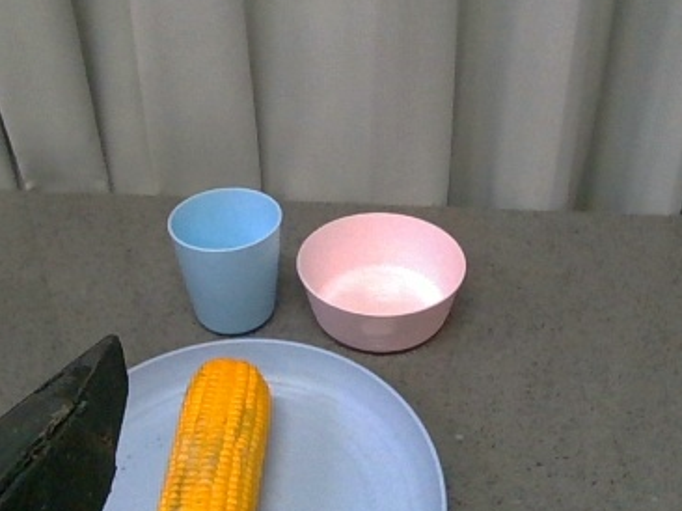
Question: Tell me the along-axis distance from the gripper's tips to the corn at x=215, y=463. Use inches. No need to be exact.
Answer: I'd say 7 in.

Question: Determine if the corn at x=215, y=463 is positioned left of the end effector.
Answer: Yes.

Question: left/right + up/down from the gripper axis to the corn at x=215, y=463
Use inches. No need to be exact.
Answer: The gripper should go 3 in left and 9 in down.

